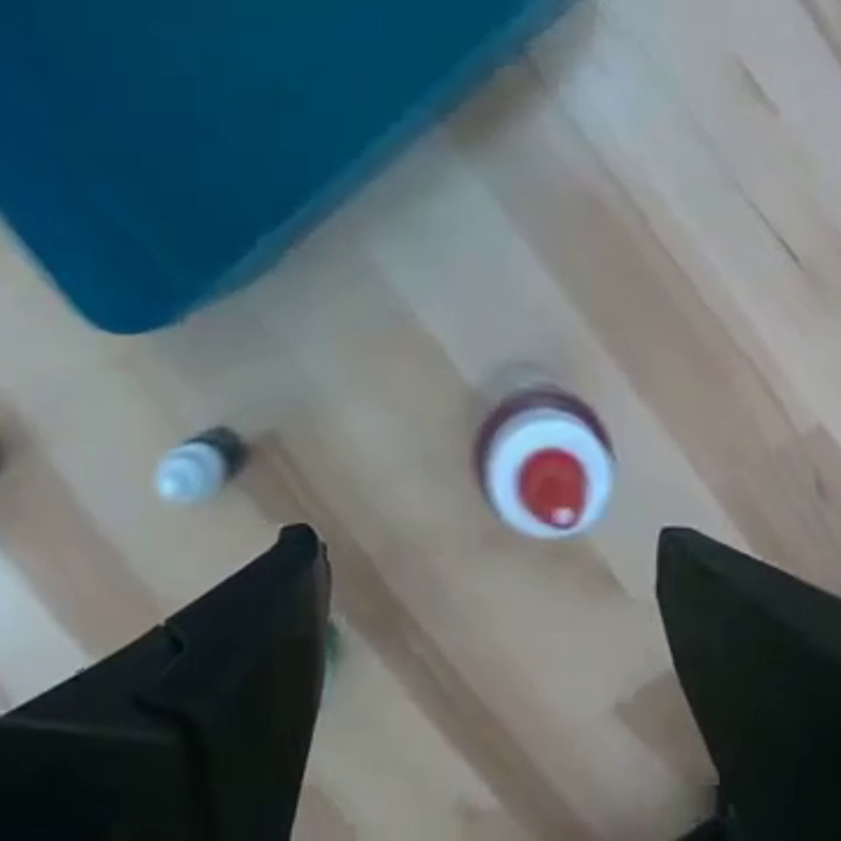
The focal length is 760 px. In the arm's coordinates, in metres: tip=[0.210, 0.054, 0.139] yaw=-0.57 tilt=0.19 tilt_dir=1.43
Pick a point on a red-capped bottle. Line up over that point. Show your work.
Red-capped bottle: pixel (545, 463)
Where the gripper would land: (493, 454)
Error right in the picture: about 0.011 m
Error up in the picture: about 0.000 m
Picture right, in the arm's axes = (cos(yaw), sin(yaw)) = (cos(-0.57), sin(-0.57)) = (0.842, -0.540)
Picture up, in the arm's axes = (-sin(yaw), cos(yaw)) = (0.540, 0.842)
Move = error right * picture right + error up * picture up = 0.011 * (0.842, -0.540) + 0.000 * (0.540, 0.842) = (0.009, -0.006) m
New position = tip + move = (0.210, 0.054) + (0.009, -0.006) = (0.219, 0.048) m
Distance to move = sqrt(0.009^2 + (-0.006)^2) = 0.011 m
Lined up already (within 0.02 m)? 0.011 < 0.02, so yes
